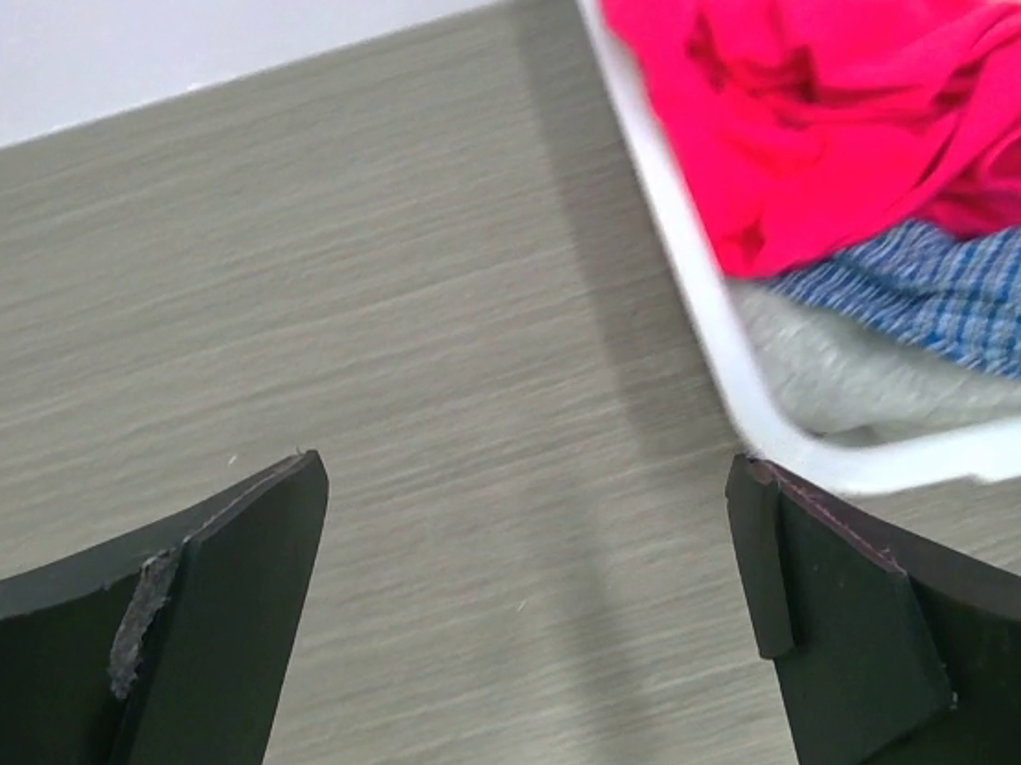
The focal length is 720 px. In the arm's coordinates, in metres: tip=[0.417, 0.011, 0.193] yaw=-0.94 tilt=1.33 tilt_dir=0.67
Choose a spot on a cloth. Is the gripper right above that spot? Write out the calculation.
Cloth: pixel (841, 94)
Going straight down, the gripper lands at: (597, 609)
Gap right in the picture ≈ 0.101 m
Gap up in the picture ≈ 0.158 m
Picture right, in the arm's axes = (cos(yaw), sin(yaw)) = (cos(-0.94), sin(-0.94)) = (0.590, -0.808)
Picture up, in the arm's axes = (-sin(yaw), cos(yaw)) = (0.808, 0.590)
Move = gap right × picture right + gap up × picture up = 0.101 × (0.590, -0.808) + 0.158 × (0.808, 0.590) = (0.187, 0.012) m
New position = tip + move = (0.417, 0.011) + (0.187, 0.012) = (0.604, 0.023) m
Distance to move = √(0.187² + 0.012²) = 0.187 m
Lined up (within 0.02 m)? 0.187 ≥ 0.02, so no
